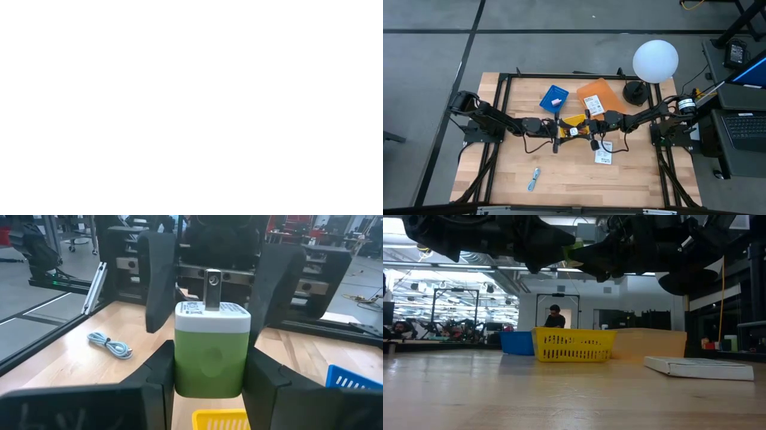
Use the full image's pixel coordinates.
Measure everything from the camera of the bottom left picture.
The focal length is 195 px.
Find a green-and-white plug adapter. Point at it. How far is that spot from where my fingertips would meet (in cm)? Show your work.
Where the fingertips would meet: pixel (209, 355), depth ~ 10.9 cm
Green-and-white plug adapter: pixel (212, 351), depth ~ 7.9 cm
Forward = object depth - fingertip depth = 7.9 - 10.9 = -3.0 cm
Right of the fingertips ~ -0.2 cm
Down from the fingertips ~ -0.7 cm
Total distance = sqrt(forward**2 + right**2 + down**2) = sqrt((-3.0)**2 + (-0.2)**2 + (-0.7)**2) = 3.1 cm
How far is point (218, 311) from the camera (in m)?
0.082
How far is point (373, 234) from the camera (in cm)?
374.5
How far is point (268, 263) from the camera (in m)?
0.122
